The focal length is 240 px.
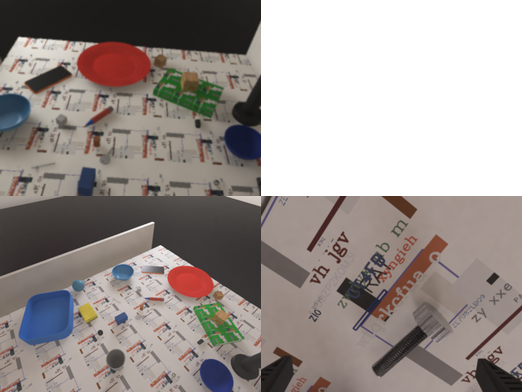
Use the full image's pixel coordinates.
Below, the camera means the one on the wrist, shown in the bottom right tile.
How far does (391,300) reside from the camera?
184 millimetres

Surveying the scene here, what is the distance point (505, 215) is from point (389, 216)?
0.249ft

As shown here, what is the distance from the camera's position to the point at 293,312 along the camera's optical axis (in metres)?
0.186

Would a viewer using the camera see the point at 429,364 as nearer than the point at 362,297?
No

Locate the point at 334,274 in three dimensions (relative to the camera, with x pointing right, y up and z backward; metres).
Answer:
(-0.041, 0.014, -0.175)

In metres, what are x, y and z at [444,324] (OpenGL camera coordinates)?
(0.037, -0.021, -0.169)

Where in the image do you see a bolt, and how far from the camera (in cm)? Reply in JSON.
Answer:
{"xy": [428, 324], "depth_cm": 16.2}

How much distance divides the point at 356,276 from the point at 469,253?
81 millimetres

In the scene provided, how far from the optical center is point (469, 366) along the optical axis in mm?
208

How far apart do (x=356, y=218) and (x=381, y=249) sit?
0.027 metres

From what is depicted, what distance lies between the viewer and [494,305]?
18.7 centimetres

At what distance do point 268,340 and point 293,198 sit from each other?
0.113m

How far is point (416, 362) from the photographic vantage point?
20.5cm

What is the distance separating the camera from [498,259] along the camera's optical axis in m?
0.174

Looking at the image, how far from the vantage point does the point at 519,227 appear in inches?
6.52

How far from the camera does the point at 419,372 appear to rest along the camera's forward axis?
0.687 ft
